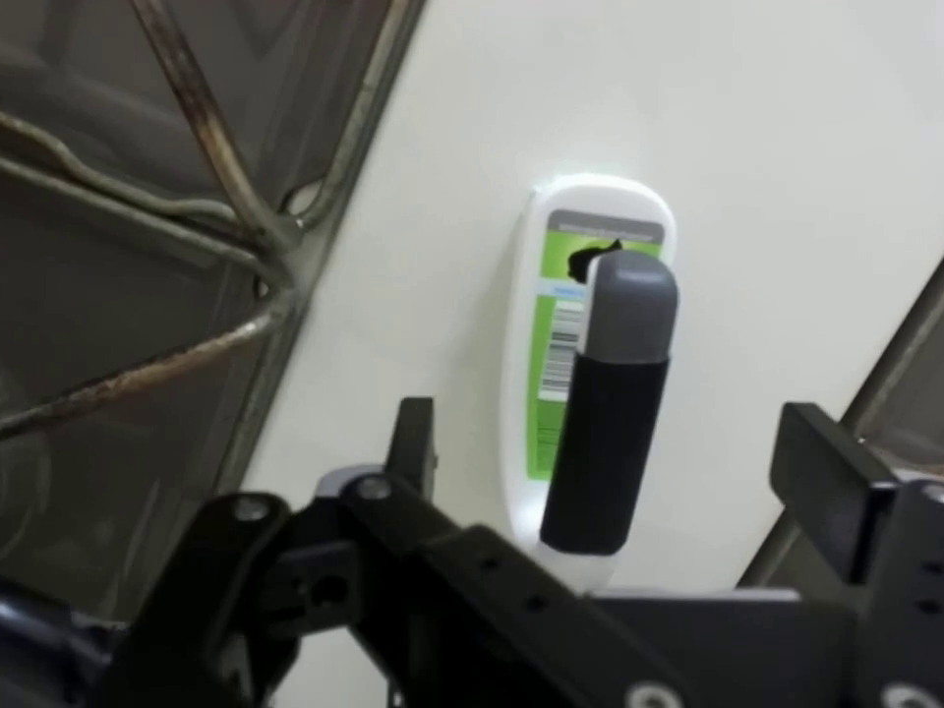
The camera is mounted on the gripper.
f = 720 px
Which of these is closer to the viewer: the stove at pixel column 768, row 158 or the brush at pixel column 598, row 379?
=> The brush.
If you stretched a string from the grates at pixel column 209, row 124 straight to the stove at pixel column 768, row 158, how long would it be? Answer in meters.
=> 0.147 m.
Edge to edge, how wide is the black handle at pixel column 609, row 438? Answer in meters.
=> 0.019 m.
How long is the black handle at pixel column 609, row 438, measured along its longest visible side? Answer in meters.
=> 0.066 m.
